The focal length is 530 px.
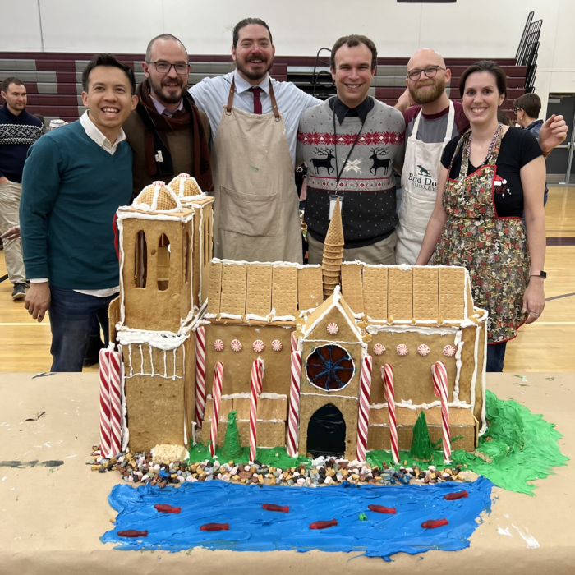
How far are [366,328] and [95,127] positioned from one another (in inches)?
57.0

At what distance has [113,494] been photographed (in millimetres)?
1660

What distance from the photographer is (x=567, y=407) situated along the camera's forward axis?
223cm

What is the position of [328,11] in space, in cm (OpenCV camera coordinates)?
(85, -578, 1098)

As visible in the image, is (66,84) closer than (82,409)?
No

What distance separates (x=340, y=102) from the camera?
2.77 m

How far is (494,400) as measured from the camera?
2156 millimetres

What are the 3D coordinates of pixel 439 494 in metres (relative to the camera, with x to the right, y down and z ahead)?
(0.48, 0.66, 1.67)

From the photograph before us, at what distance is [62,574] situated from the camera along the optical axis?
4.69 feet

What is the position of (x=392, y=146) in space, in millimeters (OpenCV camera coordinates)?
(560, -753, 2809)

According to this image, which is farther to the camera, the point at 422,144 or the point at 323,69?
the point at 323,69

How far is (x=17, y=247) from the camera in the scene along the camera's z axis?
524 centimetres

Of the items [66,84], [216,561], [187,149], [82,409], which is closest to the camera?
[216,561]

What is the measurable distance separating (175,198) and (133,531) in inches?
40.8

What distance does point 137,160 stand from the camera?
101 inches

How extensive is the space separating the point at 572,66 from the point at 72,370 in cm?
1351

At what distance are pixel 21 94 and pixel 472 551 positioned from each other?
5.54 metres

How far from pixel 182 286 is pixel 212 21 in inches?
419

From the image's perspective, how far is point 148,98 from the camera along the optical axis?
2.58 meters

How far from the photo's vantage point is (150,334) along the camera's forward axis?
1.77m

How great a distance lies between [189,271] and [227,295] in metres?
0.21

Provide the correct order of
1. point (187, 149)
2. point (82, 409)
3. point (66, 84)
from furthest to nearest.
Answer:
point (66, 84), point (187, 149), point (82, 409)
